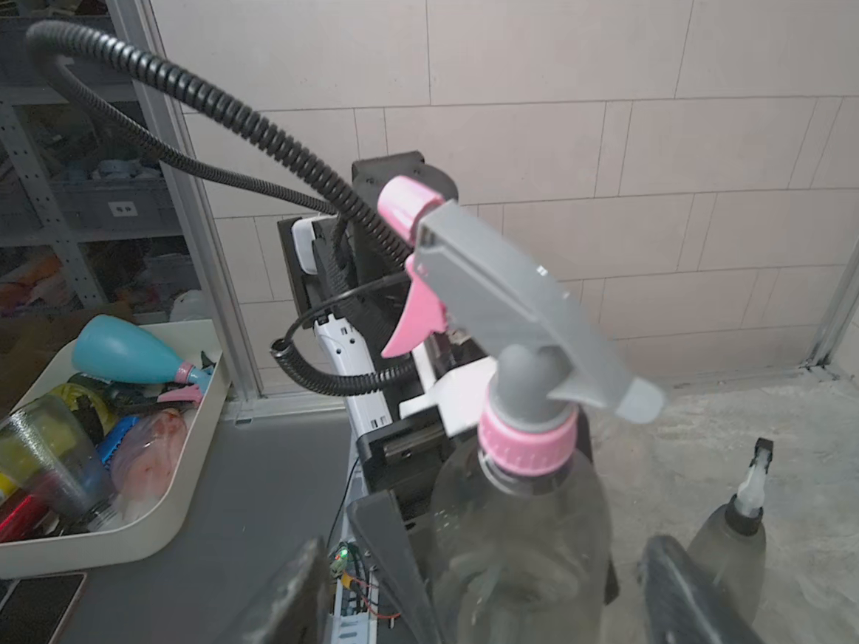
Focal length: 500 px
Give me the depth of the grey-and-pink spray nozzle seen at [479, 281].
13.4 cm
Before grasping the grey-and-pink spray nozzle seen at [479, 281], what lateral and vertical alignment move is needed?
Left by 0.3 cm, up by 2.6 cm
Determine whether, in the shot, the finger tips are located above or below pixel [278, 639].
Above
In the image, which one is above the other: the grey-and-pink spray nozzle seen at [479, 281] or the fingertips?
The grey-and-pink spray nozzle seen at [479, 281]
